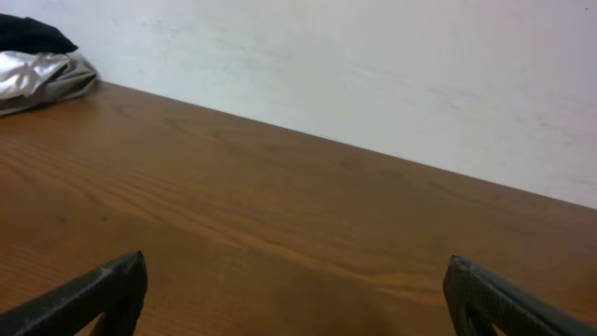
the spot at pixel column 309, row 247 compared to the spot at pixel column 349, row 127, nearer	The spot at pixel column 309, row 247
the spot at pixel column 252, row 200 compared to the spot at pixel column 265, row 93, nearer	The spot at pixel column 252, row 200
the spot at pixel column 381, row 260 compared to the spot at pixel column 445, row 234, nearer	The spot at pixel column 381, row 260
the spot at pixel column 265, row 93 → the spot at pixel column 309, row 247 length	35.4cm
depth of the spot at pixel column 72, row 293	6.9cm
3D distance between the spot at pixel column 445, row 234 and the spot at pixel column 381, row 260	12.4cm
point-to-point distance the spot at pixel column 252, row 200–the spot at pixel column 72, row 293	33.2cm
